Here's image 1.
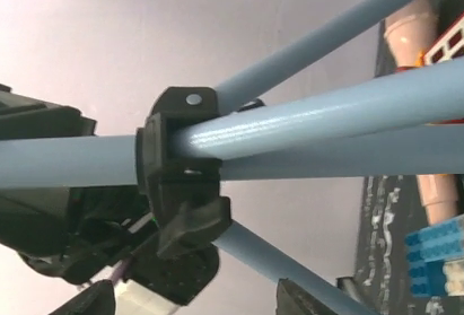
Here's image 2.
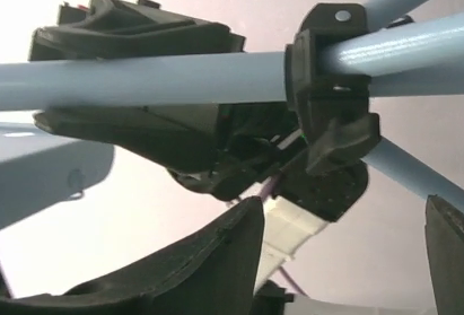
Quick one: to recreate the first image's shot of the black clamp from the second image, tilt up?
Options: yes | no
yes
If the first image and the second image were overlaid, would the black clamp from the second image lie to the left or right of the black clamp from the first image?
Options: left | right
right
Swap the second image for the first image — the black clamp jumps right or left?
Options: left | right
left
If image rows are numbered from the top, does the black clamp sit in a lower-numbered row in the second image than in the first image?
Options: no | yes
yes
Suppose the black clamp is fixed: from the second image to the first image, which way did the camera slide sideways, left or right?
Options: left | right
right
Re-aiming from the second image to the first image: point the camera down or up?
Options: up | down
up
